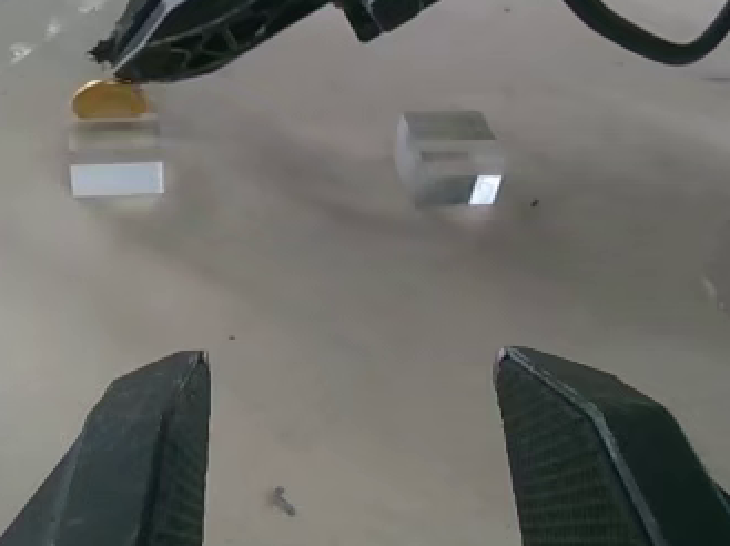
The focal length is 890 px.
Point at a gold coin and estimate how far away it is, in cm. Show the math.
Position in the image: (103, 98)
Edge pixels: (72, 99), (147, 99)
Size in the image = 147 - 72 = 75 px
True size: about 2.4 cm
Distance from the camera = focal length * true size / size in the image = 890 * 2.4 / 75 = 28.5 cm
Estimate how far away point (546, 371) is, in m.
0.091
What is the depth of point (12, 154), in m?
0.290
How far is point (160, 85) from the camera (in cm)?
32.3
